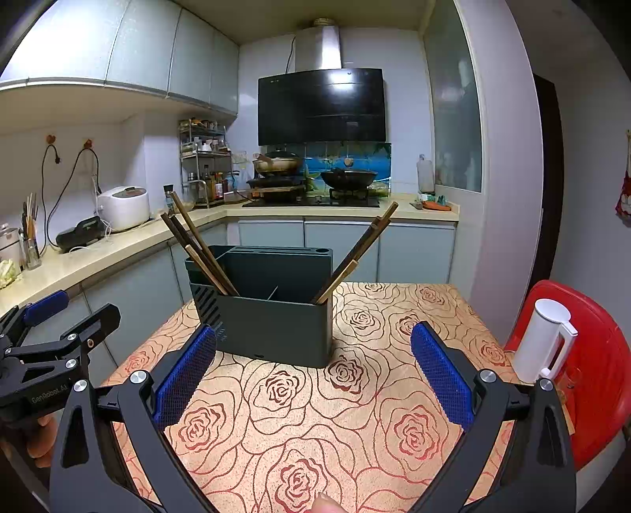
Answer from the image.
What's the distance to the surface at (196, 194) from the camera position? 137.5 centimetres
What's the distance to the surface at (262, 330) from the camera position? 33.0 centimetres
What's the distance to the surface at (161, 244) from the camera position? 80.9 centimetres
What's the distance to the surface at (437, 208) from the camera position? 108.9 centimetres
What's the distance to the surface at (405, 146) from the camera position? 143.1 centimetres
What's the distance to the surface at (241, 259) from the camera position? 34.6 centimetres
